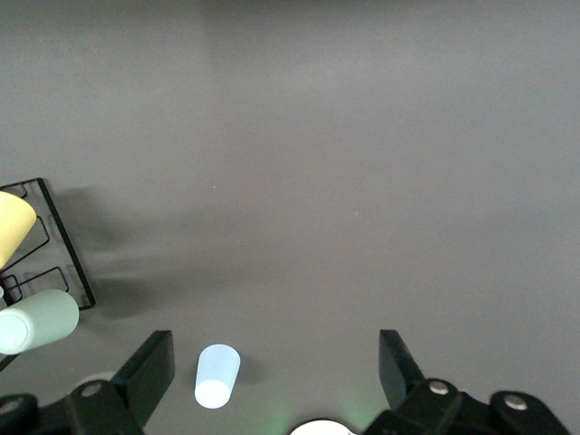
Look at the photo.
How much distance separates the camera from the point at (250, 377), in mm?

Its depth is about 666mm.

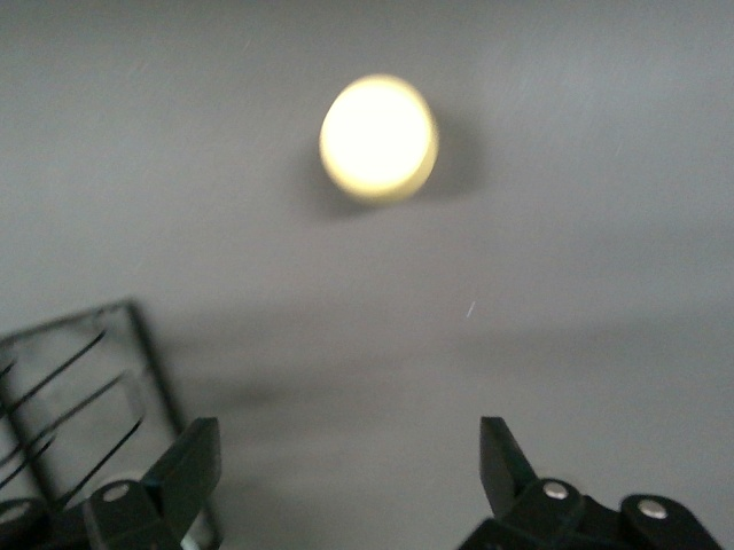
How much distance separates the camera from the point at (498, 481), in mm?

Its depth is about 126mm.

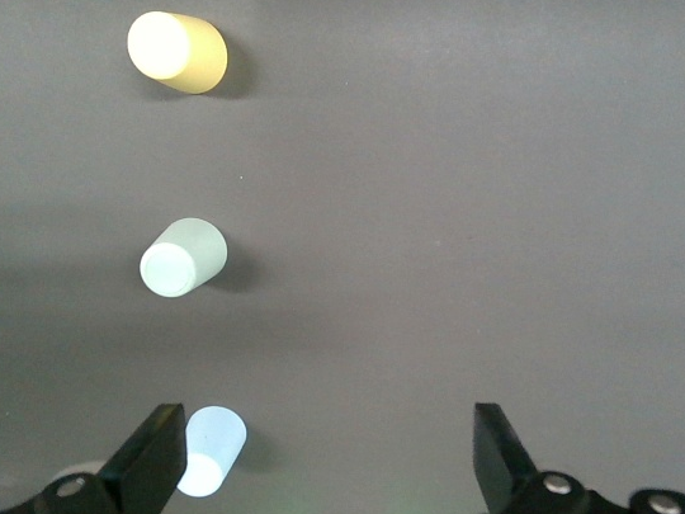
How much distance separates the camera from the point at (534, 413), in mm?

Its depth is about 622mm.

